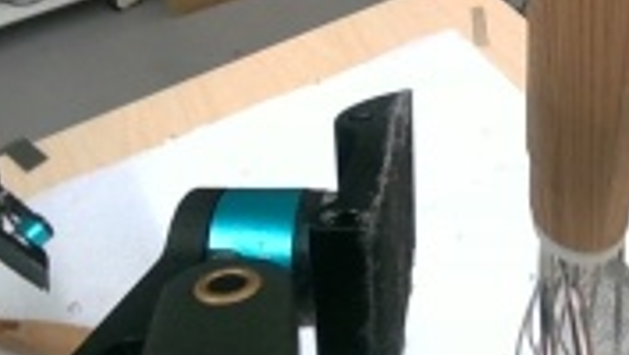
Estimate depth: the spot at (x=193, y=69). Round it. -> Approx. 1.88m.
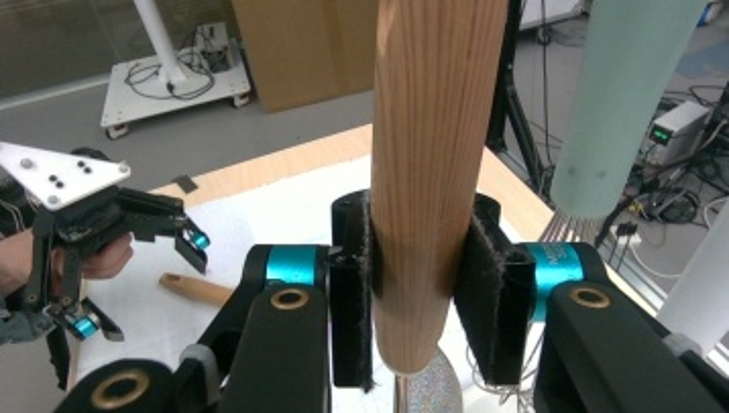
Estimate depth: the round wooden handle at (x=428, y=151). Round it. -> Approx. 0.08m.
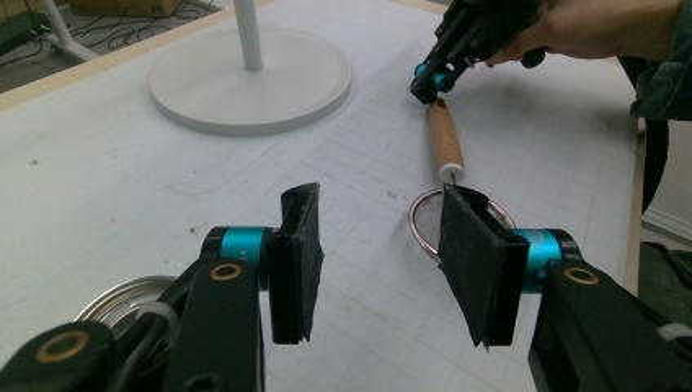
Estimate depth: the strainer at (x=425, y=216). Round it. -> Approx. 0.26m.
